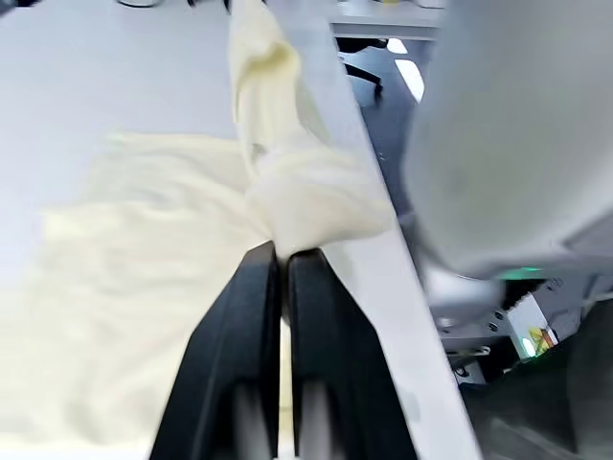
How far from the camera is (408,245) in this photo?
0.31 meters

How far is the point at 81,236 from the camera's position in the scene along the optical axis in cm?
29.4

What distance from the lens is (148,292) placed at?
0.842ft

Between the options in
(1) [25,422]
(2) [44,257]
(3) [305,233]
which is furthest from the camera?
(2) [44,257]

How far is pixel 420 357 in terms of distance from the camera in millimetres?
231

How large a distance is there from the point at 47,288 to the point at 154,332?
111 mm

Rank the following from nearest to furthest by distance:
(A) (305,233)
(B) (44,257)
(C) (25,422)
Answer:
(A) (305,233)
(C) (25,422)
(B) (44,257)

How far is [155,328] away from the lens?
23.7 centimetres

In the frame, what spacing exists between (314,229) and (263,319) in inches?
1.22

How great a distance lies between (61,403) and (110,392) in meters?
0.03

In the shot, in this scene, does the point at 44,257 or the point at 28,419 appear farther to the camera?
the point at 44,257

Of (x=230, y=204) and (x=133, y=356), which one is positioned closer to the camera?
(x=133, y=356)

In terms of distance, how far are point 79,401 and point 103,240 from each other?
0.15 meters

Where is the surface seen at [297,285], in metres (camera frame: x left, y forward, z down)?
(0.002, 0.069, 0.010)

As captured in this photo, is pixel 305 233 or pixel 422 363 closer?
pixel 305 233

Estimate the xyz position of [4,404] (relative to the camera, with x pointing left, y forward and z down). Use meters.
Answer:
(0.211, 0.196, 0.113)

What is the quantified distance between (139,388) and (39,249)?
18.5cm

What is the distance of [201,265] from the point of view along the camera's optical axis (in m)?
0.28

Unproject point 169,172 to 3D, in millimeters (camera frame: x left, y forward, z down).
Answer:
(170, 359, -88)

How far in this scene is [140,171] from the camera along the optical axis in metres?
0.36

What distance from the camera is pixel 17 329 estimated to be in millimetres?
230

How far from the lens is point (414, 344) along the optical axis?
0.779 feet

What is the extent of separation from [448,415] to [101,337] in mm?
269
